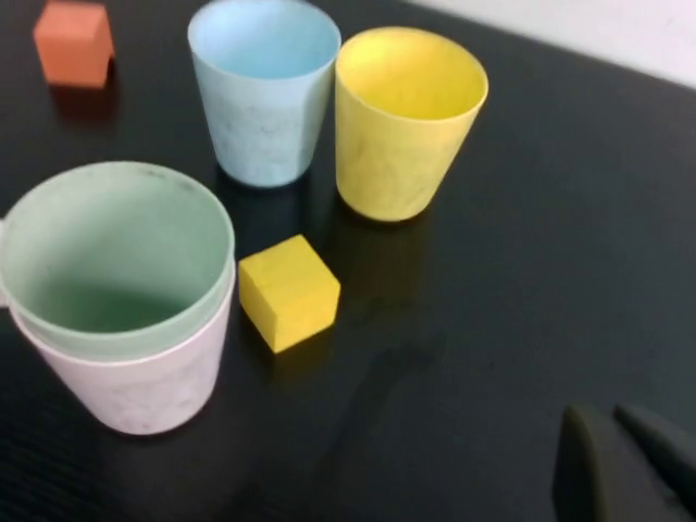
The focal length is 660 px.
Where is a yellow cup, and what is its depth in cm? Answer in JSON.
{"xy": [408, 131], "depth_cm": 31.9}
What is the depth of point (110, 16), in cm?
48.2
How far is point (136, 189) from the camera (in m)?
0.264
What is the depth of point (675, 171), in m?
0.455
